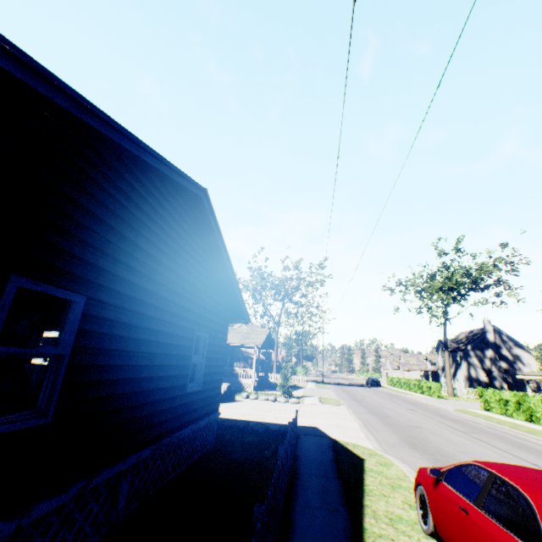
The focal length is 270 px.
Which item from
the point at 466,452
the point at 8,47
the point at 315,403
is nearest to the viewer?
the point at 8,47

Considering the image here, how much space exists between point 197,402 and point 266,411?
1024cm

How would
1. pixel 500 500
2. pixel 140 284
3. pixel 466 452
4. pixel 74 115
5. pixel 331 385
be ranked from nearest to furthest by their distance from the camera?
1. pixel 74 115
2. pixel 500 500
3. pixel 140 284
4. pixel 466 452
5. pixel 331 385

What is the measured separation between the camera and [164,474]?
247 inches

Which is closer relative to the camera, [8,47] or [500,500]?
[8,47]

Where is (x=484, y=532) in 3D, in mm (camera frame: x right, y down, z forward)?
(2642, 3227, 3348)

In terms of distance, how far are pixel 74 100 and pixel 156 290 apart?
3.49 meters

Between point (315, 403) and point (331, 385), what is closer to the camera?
point (315, 403)

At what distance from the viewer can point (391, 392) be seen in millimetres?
38094

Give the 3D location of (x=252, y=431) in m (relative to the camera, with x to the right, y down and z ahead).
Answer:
(-0.78, 6.85, 11.56)

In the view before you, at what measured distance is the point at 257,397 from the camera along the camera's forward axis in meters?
21.1

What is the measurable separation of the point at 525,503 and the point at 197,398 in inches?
274

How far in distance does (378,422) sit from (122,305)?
16.2m

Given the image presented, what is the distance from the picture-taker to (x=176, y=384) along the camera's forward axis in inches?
258

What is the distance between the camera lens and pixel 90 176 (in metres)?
3.90

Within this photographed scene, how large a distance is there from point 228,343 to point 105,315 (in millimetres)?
25187

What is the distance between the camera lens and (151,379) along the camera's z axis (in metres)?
5.49

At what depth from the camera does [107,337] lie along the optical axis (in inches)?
169

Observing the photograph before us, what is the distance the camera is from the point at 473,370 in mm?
44094

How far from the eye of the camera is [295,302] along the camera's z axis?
42438mm

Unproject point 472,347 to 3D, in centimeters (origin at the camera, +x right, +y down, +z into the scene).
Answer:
(3366, 1277, 4516)

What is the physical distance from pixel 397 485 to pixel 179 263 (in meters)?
7.83
